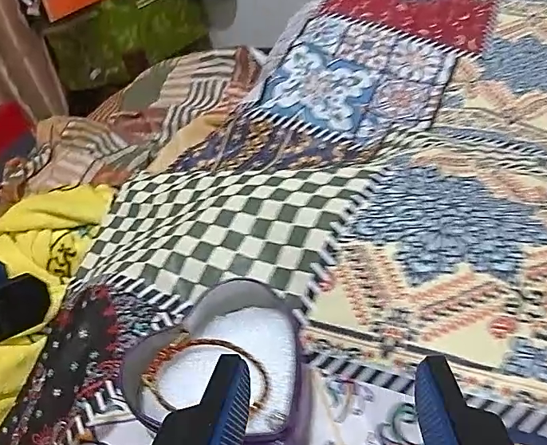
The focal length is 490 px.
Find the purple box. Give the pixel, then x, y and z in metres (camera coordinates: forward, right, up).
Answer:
(291, 409), at (0.215, 0.007, -0.086)

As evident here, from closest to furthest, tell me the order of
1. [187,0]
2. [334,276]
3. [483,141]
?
[334,276] → [483,141] → [187,0]

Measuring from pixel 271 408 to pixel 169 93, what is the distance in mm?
984

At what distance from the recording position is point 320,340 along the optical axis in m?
0.273

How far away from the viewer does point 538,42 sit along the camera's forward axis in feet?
1.840

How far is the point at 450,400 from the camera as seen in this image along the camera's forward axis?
93 mm

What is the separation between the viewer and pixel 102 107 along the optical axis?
121.1 cm

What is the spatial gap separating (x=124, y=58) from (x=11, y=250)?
0.905 meters

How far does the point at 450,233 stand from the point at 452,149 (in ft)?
0.482

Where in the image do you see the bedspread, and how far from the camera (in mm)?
(502, 218), 292 mm

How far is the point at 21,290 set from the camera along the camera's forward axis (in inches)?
6.12

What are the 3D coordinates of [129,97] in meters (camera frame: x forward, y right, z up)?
(1.162, -0.360, 0.309)

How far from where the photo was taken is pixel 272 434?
0.673 ft

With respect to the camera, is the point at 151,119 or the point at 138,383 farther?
the point at 151,119

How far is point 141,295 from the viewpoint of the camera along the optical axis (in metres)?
0.329

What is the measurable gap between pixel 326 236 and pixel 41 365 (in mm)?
272

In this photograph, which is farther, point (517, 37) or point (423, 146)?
point (517, 37)

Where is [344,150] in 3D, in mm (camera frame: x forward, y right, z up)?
(536, 78, 80)

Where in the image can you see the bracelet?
(207, 353)

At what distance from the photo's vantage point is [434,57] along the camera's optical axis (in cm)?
59.5
